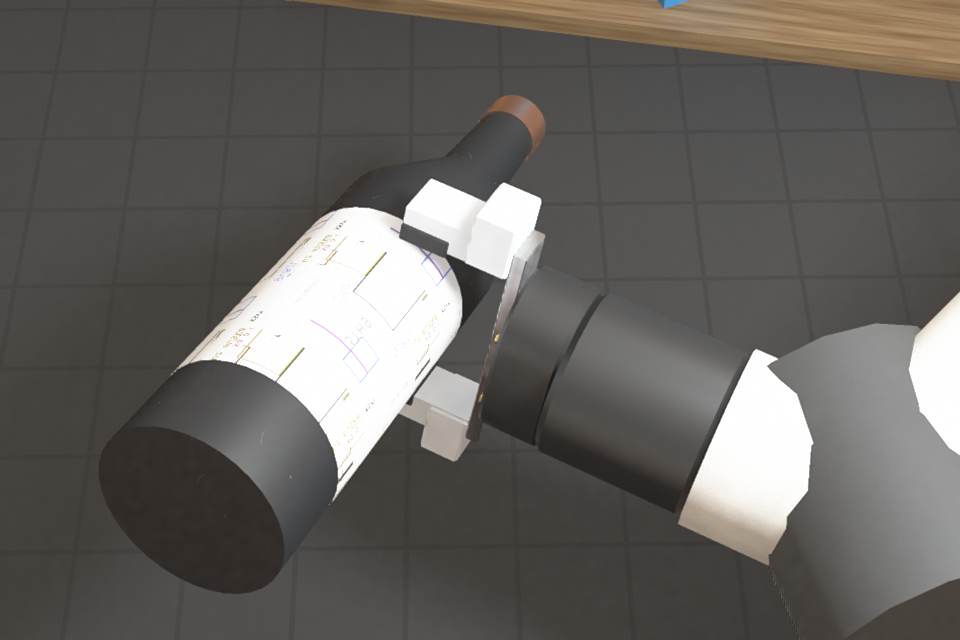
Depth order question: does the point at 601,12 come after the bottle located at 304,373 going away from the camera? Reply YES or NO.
YES.

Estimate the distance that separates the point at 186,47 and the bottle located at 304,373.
approx 44.7 cm

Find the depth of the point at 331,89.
It's about 94.2 cm away.

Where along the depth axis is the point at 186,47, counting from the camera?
The camera is 96.2 cm from the point at 186,47.

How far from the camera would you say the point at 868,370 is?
Maybe 60.6 cm.

